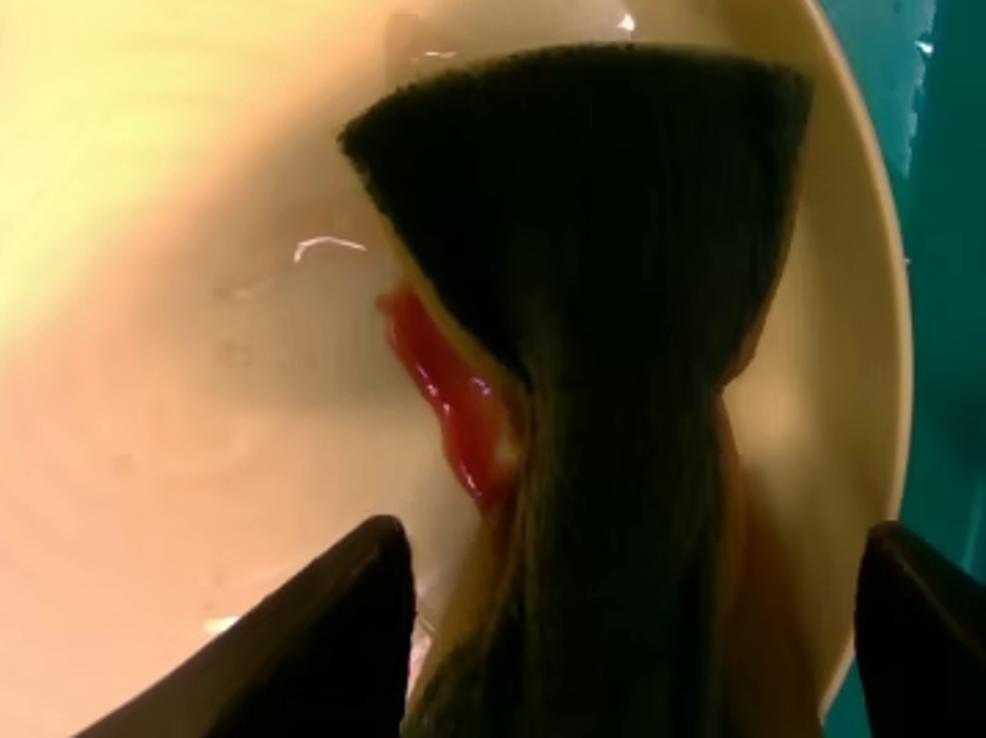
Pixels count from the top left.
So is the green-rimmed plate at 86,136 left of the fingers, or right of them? left
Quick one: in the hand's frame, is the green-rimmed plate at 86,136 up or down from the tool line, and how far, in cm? up: 3.6 centimeters
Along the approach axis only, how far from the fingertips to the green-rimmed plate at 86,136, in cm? 3.8 centimeters
